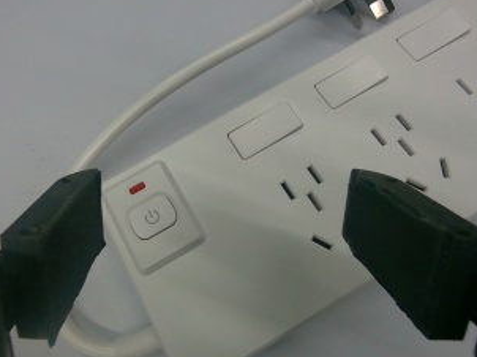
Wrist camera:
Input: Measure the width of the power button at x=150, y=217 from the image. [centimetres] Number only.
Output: 1.7
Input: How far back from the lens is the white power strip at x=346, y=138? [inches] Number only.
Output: 5.5
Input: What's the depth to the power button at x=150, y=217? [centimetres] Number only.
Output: 13.5
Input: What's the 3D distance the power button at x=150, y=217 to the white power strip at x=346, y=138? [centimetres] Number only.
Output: 8.5
